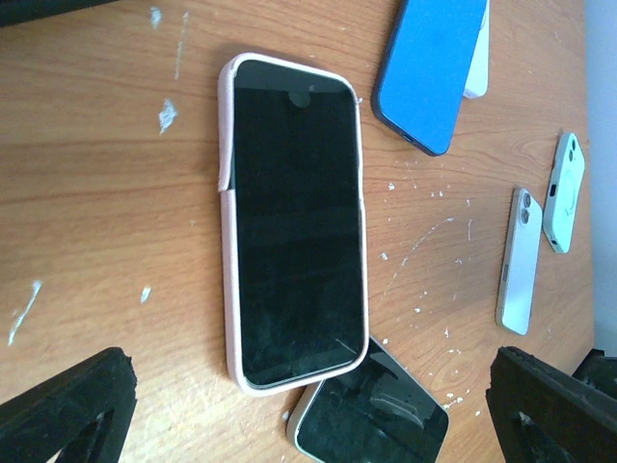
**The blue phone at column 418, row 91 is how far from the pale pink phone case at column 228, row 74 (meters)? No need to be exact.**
0.14 meters

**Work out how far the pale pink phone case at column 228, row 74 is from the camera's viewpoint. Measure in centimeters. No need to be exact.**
16 centimeters

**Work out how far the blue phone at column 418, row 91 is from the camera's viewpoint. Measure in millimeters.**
247 millimeters

